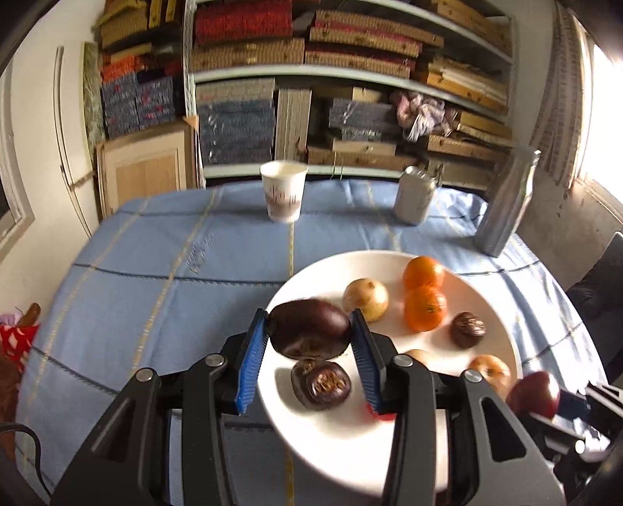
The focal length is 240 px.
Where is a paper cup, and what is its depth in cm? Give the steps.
Location: (284, 190)
Endpoints: (262, 187), (303, 194)
Apparent span = sqrt((303 - 262)^2 + (194 - 187)^2) = 42 px
Actual span ≈ 6.4 cm
Distance = focal length * actual span / apparent span = 240 * 6.4 / 42 = 36.6 cm
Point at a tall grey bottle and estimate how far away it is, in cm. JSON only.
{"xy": [506, 204], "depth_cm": 29.2}
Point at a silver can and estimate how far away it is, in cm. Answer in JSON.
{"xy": [414, 201], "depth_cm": 37.1}
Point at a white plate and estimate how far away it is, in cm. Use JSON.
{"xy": [495, 311], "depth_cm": 20.5}
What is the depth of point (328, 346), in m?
0.106
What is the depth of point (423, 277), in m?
0.232
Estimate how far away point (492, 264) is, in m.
0.327
